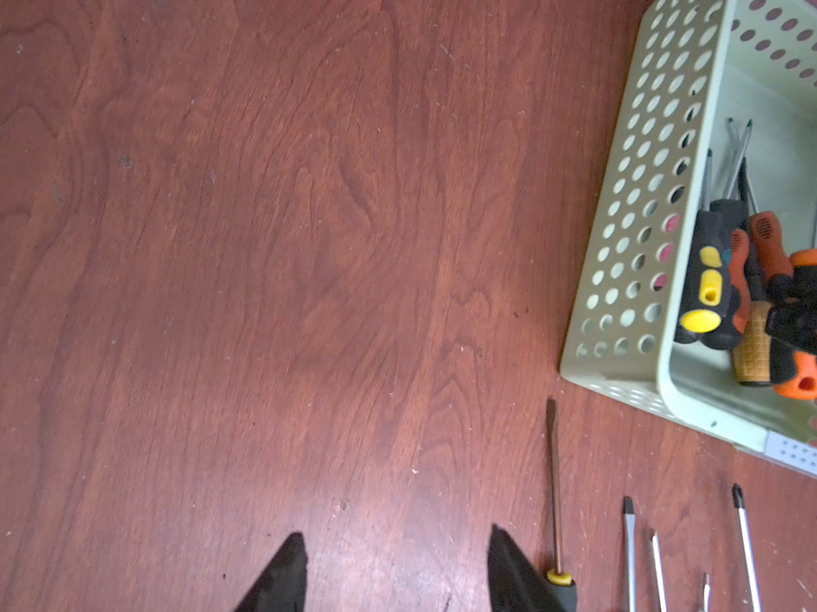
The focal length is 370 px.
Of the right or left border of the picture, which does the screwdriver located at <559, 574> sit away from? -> left
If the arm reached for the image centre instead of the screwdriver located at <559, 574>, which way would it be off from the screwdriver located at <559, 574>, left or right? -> left
